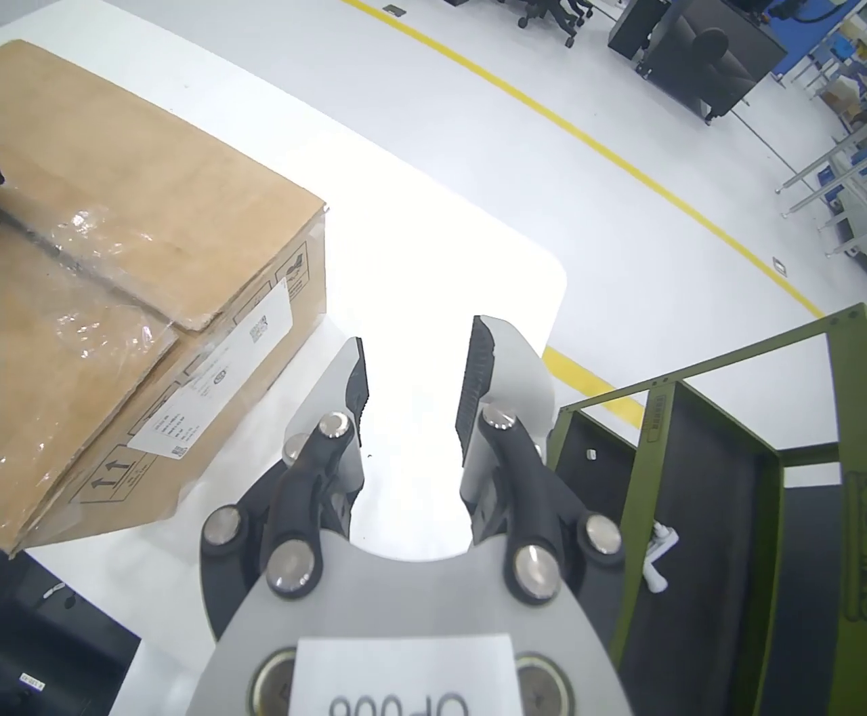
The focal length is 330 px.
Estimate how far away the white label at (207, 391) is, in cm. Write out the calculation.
Actual size ~ 12.8 cm
Edges: (151, 452), (290, 304)
Apparent size = sqrt((290 - 151)**2 + (452 - 304)**2) = 203 px
Depth = focal length * actual size / apparent size = 330 * 12.8 / 203 = 20.8 cm
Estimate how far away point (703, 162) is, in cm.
213.3
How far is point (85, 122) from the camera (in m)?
0.202
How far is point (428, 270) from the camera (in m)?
0.419
